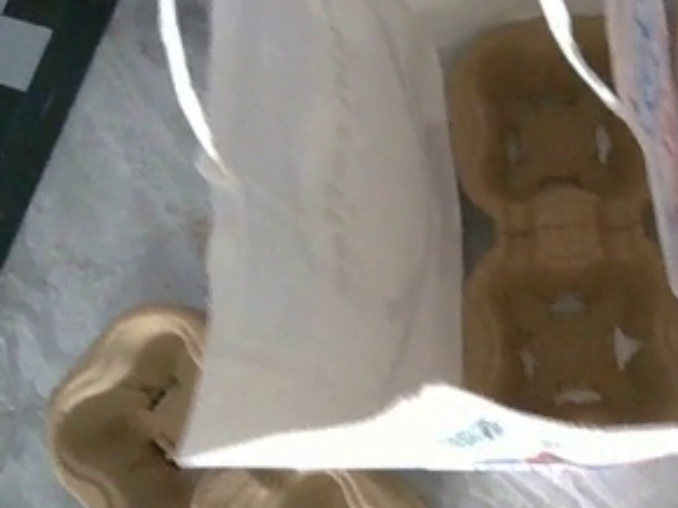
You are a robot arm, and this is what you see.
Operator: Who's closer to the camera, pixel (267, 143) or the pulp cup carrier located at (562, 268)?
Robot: Pixel (267, 143) is nearer the lens.
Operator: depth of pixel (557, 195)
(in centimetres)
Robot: 43.0 centimetres.
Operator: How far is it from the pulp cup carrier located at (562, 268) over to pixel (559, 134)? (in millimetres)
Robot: Approximately 86 millimetres.
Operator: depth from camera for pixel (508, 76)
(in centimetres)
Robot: Approximately 45.9 centimetres.
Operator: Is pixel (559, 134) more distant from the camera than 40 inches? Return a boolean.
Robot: False
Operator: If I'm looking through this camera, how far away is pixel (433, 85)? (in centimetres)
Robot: That's 43.8 centimetres.
